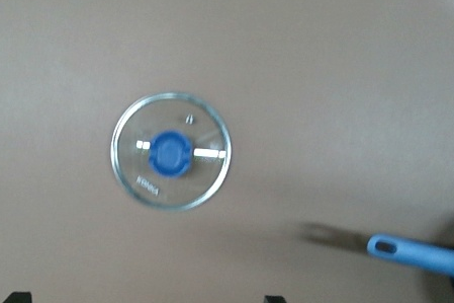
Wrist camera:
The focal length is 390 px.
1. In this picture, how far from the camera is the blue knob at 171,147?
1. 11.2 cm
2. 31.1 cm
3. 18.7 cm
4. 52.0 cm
4
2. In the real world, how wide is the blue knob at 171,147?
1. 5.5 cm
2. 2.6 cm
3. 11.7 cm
1
